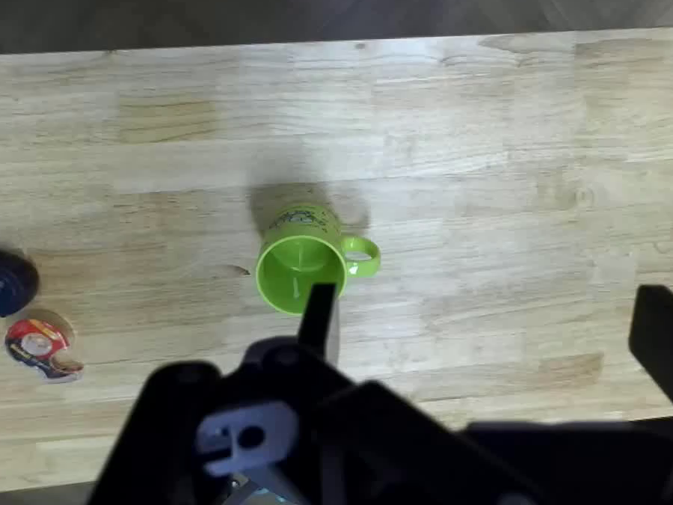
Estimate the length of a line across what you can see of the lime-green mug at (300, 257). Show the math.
True span: about 9.4 cm
Edge pixels: (265, 230), (343, 290)
Span in pixels = sqrt((343 - 265)^2 + (290 - 230)^2) = 98 px
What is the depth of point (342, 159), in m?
0.571
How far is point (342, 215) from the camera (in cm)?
59.6
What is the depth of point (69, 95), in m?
0.517
